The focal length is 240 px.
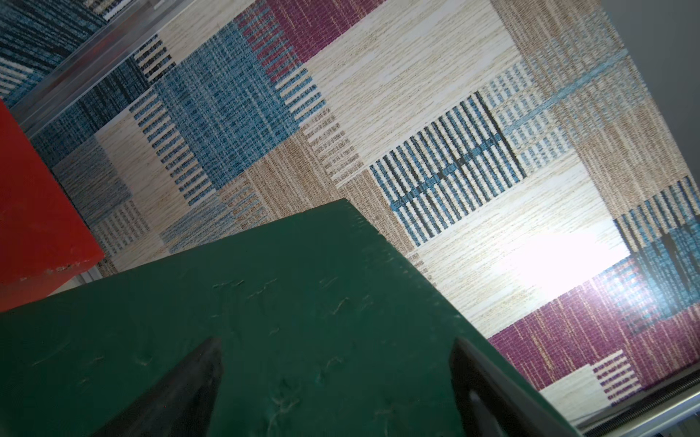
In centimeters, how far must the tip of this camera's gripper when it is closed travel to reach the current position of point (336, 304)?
3.4

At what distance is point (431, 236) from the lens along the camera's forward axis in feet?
1.39

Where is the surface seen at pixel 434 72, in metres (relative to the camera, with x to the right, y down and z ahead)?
(0.157, -0.215, 0.402)

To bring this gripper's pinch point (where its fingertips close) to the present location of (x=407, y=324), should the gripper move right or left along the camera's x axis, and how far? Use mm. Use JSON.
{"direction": "right", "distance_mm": 32}

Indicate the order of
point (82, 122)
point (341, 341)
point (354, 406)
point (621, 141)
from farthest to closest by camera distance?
point (82, 122), point (621, 141), point (341, 341), point (354, 406)

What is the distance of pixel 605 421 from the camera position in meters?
0.44

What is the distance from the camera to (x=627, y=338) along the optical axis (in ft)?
1.38

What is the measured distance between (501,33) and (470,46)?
0.164 feet

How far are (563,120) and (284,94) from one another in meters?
0.46

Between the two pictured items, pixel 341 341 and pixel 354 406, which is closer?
pixel 354 406

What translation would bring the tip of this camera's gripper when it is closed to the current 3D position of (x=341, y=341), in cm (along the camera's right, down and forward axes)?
(0.1, 0.5, 1.8)

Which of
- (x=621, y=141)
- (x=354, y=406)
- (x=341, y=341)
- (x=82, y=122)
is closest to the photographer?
(x=354, y=406)

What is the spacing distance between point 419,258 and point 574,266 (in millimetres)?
259

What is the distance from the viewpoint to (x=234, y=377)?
0.11 m

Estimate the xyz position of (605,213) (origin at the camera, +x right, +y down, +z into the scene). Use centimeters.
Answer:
(44.1, 0.3, 40.4)

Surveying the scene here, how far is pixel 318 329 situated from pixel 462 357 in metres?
0.06

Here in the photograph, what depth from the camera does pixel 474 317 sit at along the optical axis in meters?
0.43

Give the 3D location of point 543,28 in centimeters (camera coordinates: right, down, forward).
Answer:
(32.4, -27.1, 38.6)

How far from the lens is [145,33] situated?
43.2 cm

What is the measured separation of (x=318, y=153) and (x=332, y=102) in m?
0.08

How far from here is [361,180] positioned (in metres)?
0.42

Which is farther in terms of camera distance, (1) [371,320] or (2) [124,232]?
(2) [124,232]

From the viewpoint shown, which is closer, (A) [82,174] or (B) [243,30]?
(B) [243,30]

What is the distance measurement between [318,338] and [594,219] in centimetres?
52.4

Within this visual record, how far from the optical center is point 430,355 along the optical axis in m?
0.10

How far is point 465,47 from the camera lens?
1.296 feet

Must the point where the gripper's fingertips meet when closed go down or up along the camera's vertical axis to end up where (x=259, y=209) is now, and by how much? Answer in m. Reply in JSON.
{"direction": "up", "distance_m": 0.054}
